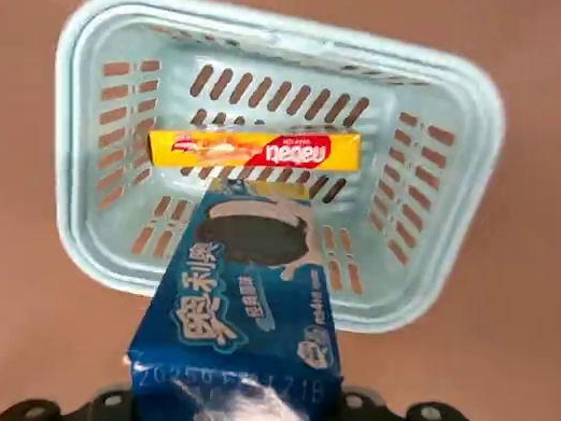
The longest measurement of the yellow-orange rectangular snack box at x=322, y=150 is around 19.6 centimetres.
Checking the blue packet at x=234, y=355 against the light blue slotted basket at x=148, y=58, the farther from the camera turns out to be the light blue slotted basket.
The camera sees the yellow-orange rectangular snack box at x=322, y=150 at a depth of 38.8 centimetres.
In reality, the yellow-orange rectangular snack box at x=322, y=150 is 3.1 centimetres wide.
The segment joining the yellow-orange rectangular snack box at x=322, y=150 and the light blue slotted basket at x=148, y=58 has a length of 18.7 centimetres.
